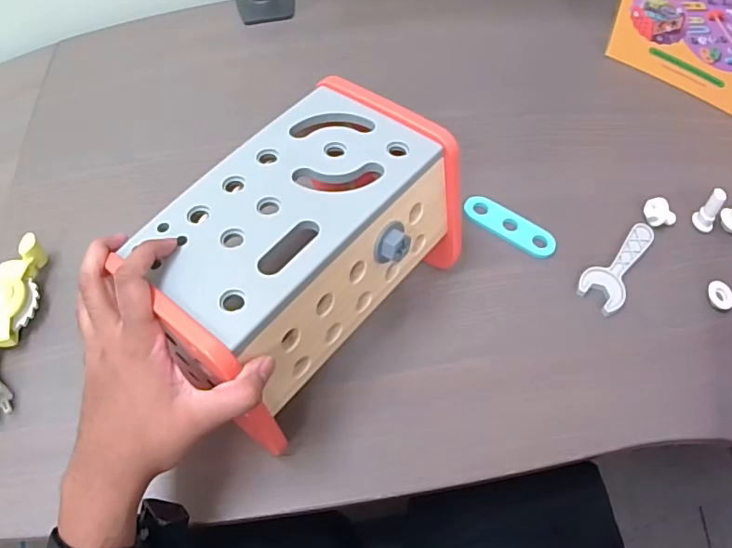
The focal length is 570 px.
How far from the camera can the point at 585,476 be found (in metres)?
0.562

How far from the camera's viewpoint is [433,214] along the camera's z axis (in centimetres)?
47.7

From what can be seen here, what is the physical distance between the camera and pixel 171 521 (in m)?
0.354

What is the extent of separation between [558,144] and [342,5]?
0.418 m

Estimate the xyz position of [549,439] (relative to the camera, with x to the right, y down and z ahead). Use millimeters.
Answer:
(161, 138, 462)

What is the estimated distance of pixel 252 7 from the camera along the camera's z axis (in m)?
0.826

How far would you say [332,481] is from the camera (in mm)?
441

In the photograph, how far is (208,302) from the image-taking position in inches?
13.73

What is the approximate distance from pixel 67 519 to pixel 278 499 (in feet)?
0.583

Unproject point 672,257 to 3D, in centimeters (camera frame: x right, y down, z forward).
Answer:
(33.8, -3.0, 56.7)

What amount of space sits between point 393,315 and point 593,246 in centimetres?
23.0

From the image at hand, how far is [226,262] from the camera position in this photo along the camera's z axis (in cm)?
36.7

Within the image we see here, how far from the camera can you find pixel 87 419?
1.072 ft

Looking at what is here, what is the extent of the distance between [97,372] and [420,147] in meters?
0.283

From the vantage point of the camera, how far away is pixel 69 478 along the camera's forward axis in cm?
31.0

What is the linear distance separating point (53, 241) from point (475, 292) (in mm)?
455

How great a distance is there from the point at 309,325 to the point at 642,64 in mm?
691

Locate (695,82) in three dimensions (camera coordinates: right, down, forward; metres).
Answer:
(0.504, -0.311, 0.737)
